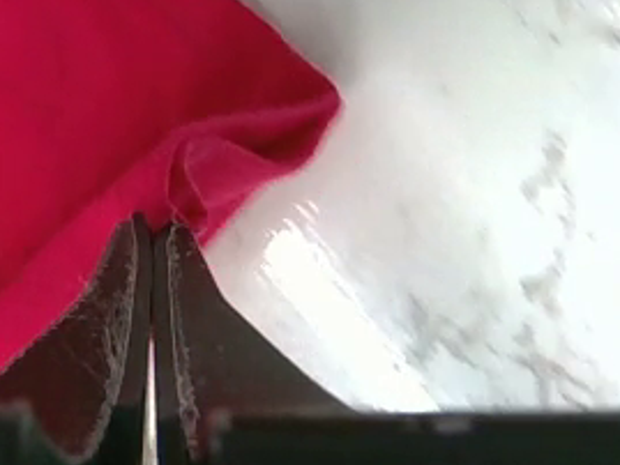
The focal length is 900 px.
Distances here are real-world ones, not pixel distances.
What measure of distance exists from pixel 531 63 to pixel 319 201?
61 mm

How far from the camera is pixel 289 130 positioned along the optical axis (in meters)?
0.19

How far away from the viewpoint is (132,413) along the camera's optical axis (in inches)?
3.04

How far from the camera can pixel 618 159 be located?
0.21m

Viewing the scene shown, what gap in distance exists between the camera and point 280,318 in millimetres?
247

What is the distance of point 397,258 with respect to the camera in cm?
23.4

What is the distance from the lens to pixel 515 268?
22.8cm

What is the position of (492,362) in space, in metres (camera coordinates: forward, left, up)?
(0.236, -0.043, -0.031)

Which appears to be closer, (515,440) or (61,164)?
(515,440)

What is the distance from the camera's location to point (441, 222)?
22.9 cm

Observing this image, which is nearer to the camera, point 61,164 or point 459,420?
point 459,420

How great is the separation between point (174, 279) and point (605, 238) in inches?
5.27

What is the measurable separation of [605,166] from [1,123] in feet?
0.52

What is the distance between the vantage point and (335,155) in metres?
0.23

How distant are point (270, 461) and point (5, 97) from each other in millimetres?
230

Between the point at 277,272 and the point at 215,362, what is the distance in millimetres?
152

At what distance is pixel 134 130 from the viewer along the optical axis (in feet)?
0.78

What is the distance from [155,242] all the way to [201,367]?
0.05 m

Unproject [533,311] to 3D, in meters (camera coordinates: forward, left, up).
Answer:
(0.230, -0.052, -0.018)

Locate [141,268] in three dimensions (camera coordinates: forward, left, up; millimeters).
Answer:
(122, 23, -5)
